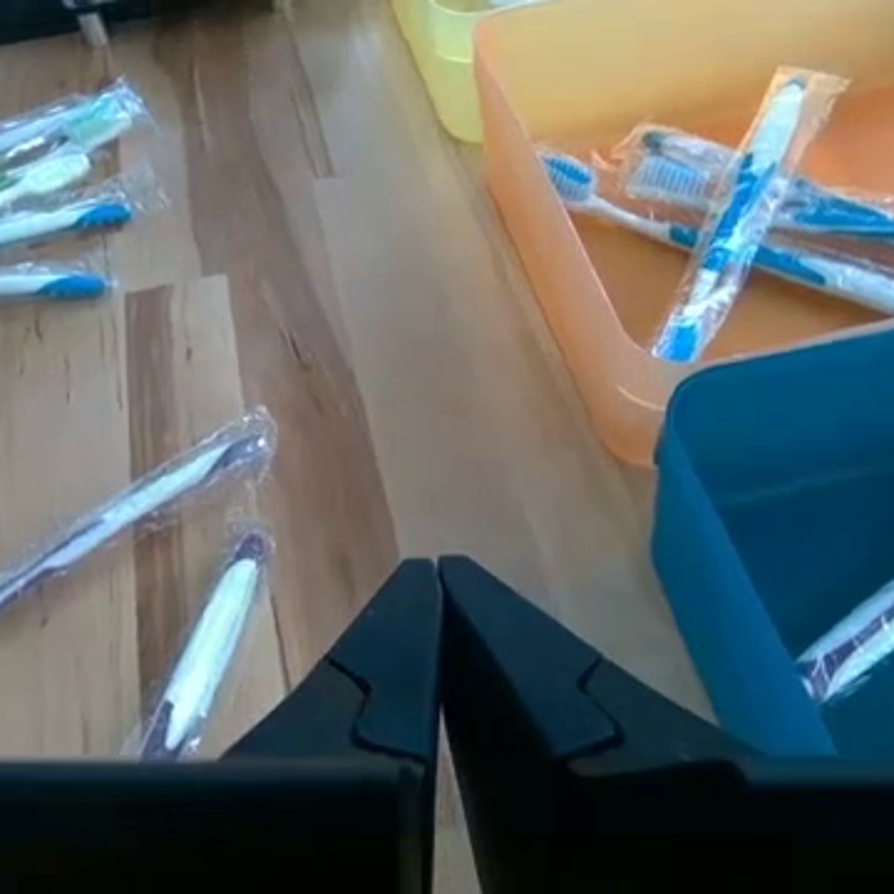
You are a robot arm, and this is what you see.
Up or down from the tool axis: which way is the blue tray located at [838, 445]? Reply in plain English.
Go down.
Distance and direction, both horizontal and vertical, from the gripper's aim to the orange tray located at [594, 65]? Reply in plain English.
Go 0.083 meters right and 0.087 meters up.
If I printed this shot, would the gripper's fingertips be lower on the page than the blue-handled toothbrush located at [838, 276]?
Yes.
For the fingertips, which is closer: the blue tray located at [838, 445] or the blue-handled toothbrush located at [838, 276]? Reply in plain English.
The blue tray is nearer.
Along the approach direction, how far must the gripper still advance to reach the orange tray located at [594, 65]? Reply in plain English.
0.275 meters.
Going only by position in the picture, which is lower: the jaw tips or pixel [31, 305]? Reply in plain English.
The jaw tips are lower in the picture.
